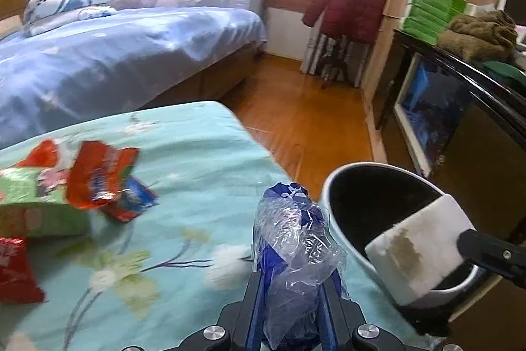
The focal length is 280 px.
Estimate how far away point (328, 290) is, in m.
0.098
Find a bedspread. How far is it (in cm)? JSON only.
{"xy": [154, 279], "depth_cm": 15.8}
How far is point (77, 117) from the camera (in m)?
0.405
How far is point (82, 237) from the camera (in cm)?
16.3
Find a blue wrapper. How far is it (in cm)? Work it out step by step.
Position in the image: (298, 254)
Edges: (263, 274), (343, 265)
Apparent size = √((343 - 263)² + (274 - 265)²) = 81 px
Physical size ≈ 3.4 cm
Distance = focal length × physical size / apparent size = 280 × 3.4 / 81 = 11.8 cm
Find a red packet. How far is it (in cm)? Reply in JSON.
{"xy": [99, 173], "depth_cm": 16.5}
